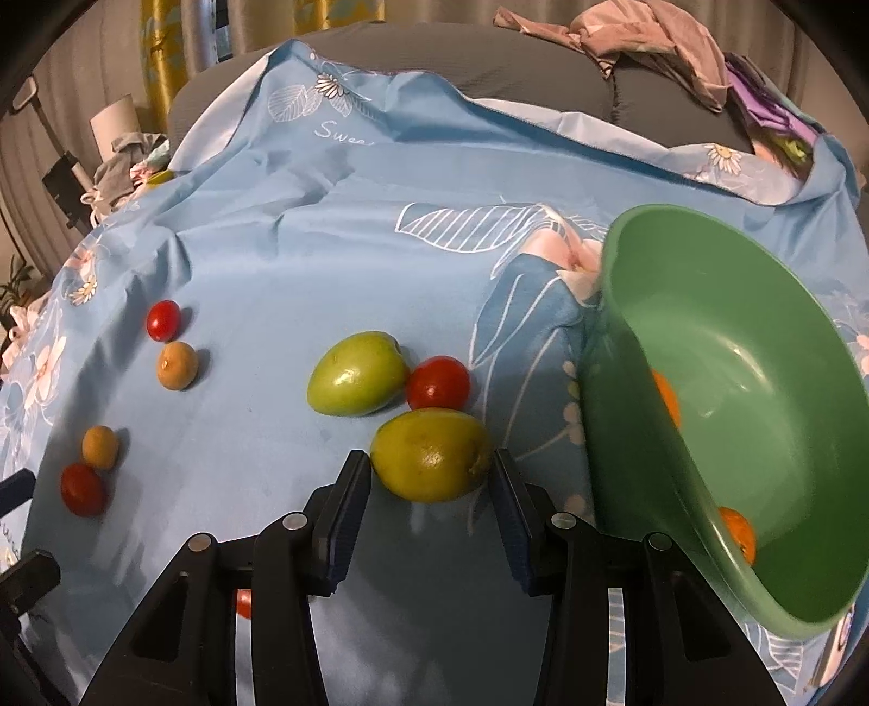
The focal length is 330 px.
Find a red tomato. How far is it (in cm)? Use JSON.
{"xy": [439, 383], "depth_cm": 13.2}
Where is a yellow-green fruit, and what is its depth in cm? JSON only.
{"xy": [432, 454], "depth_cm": 10.0}
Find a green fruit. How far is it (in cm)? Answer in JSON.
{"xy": [356, 375], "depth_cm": 12.8}
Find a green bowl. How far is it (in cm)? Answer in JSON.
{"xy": [625, 435], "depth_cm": 8.1}
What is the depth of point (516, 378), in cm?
13.4
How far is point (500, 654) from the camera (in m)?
0.085
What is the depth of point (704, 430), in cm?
13.5
